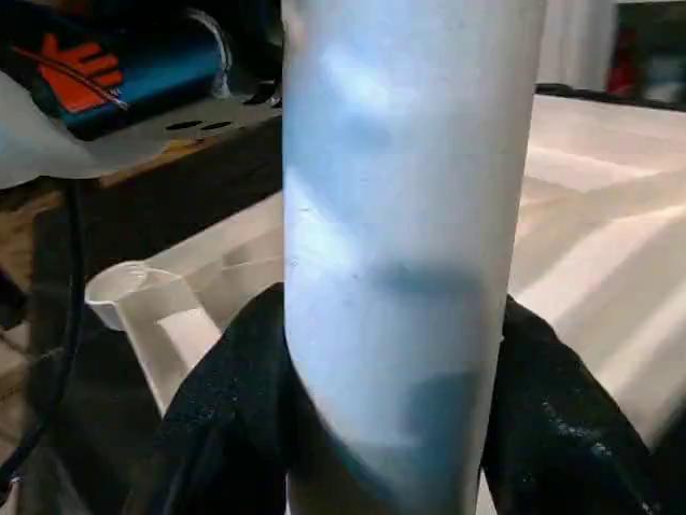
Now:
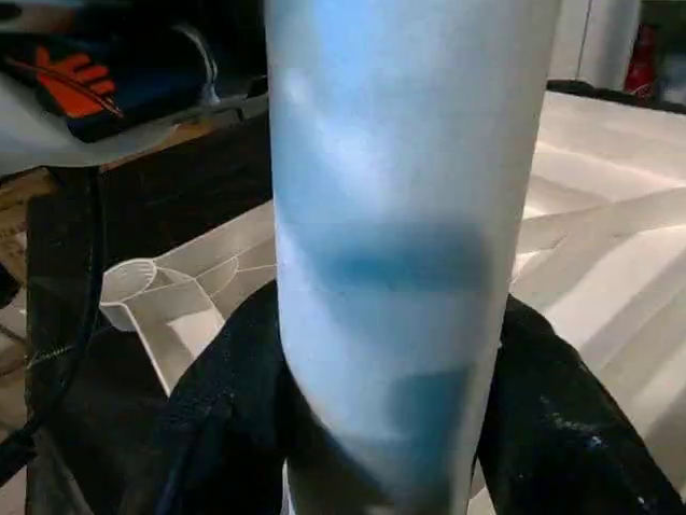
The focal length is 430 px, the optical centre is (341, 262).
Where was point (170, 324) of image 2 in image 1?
[159, 323]
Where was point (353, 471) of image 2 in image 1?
moved
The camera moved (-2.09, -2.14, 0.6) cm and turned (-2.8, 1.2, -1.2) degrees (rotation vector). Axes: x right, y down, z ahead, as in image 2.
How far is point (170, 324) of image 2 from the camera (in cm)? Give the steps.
Same point in image 1: (159, 323)
Lens distortion: small
With the camera's turn undone = (159, 323) rotated by (2.8, -1.2, 1.2) degrees = (148, 298)
Shift in y = 298 - 324 = -26 px
Pixels from centre = 298 - 262 = 36 px
Depth = (focal length × move down - pixels from centre × move ahead) / shift = (430 × (-2.14) - 36 × 0.6) / (-26) = (-920.2 - 21.6) / (-26) = -941.8 / (-26) = 36.2 cm
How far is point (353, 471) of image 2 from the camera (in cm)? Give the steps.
Same point in image 1: it moved, so can't triangulate
Estimated depth ≈ 7.3 cm
